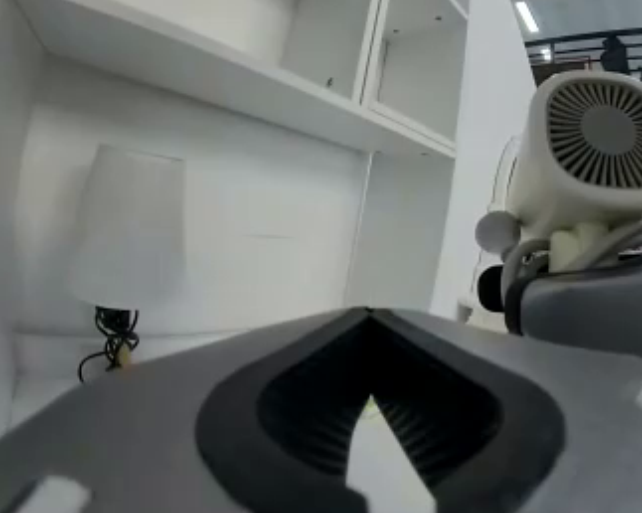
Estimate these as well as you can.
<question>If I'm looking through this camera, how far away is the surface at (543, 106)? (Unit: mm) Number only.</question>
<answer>93</answer>
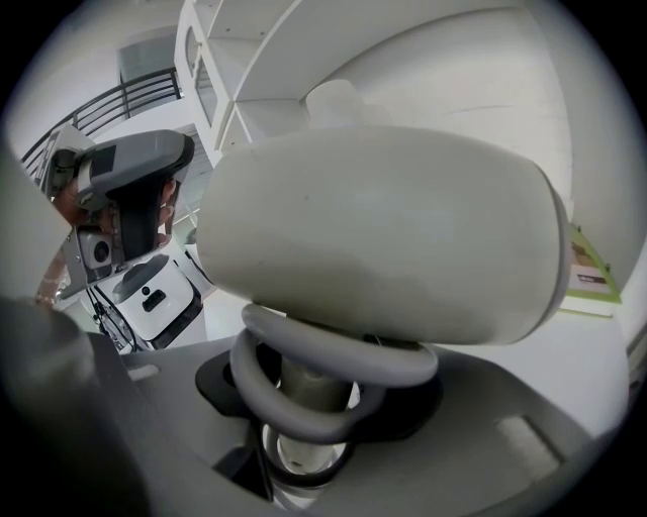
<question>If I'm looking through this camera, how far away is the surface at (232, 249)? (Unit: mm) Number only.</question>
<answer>67</answer>
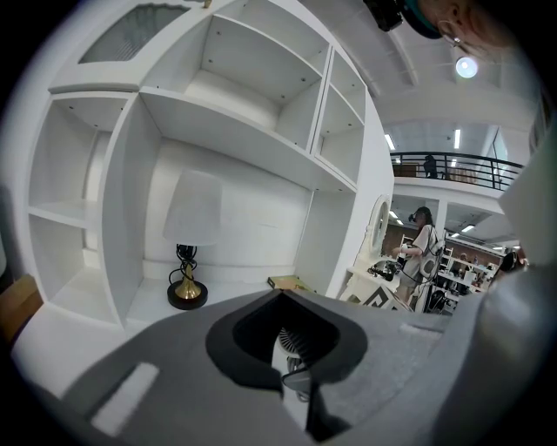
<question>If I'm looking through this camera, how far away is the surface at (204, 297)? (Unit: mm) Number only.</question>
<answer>353</answer>
